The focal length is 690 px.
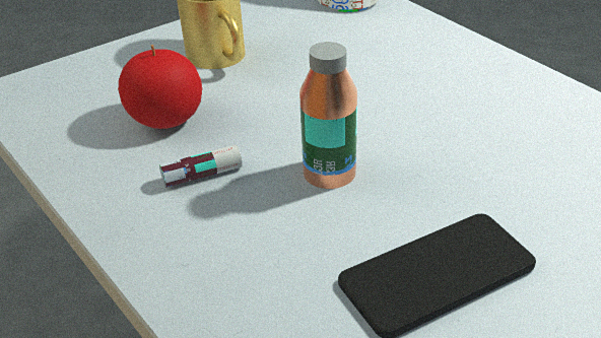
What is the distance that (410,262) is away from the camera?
0.526 m

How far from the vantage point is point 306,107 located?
1.877 ft

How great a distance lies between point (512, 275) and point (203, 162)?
28.1 cm

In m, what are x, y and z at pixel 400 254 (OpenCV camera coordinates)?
(0.078, 0.066, 0.534)

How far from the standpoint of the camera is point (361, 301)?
1.631 ft

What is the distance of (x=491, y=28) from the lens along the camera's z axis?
217.9 centimetres

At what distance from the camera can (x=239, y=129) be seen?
691 millimetres

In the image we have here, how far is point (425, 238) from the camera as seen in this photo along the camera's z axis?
54.7 cm

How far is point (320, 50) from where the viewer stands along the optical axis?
558mm

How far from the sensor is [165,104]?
653 mm

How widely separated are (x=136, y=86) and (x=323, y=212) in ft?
0.693

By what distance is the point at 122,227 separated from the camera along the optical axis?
0.584m

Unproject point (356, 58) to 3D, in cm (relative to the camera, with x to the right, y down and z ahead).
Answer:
(6.5, -12.6, 79.6)

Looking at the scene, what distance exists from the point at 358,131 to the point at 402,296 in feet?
0.737

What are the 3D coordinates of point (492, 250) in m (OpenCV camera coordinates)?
(0.151, 0.064, 0.533)

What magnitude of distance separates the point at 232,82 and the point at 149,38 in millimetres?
150

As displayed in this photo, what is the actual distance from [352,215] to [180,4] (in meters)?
0.322
